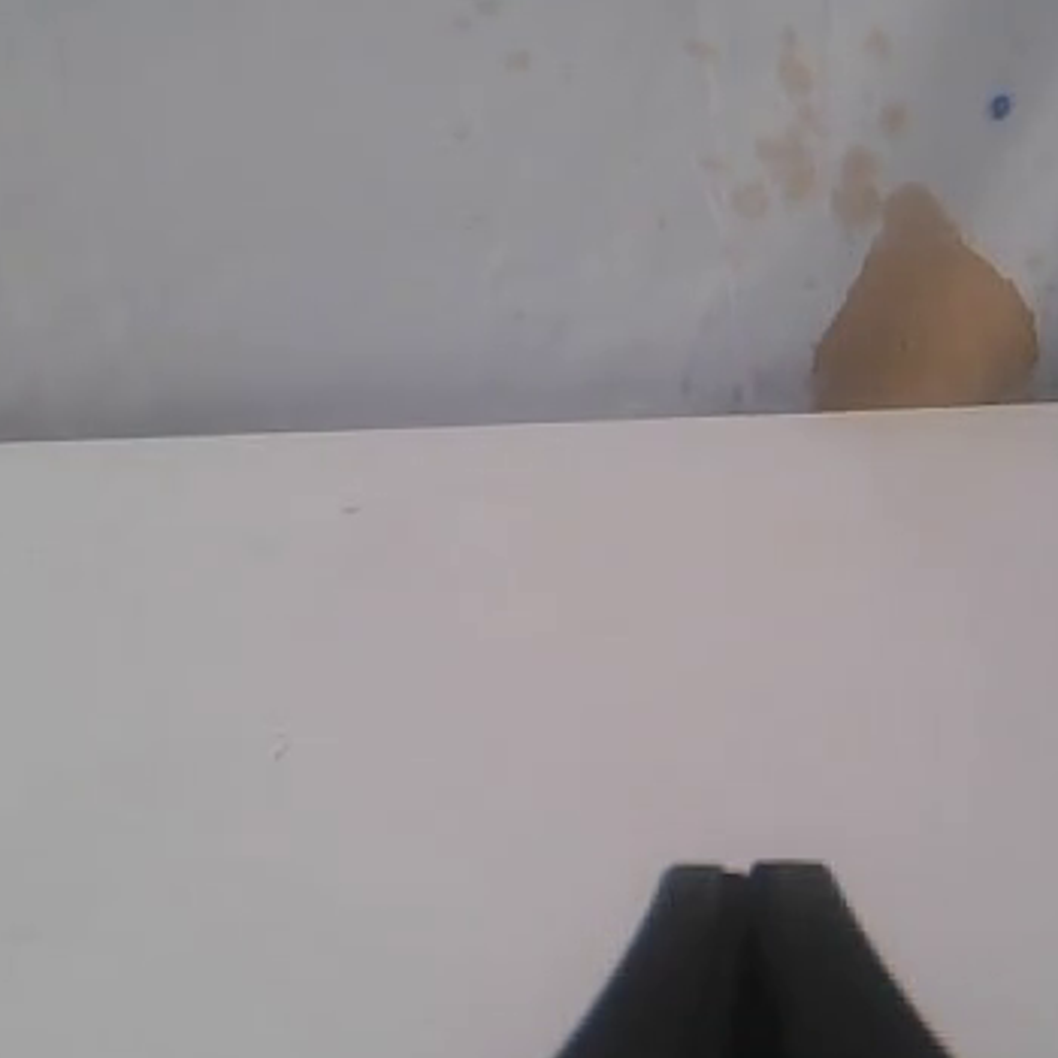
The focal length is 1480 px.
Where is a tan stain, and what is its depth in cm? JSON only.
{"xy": [856, 194], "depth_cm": 69.5}
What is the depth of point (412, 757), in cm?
48.8
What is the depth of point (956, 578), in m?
0.567
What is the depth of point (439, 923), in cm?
41.5
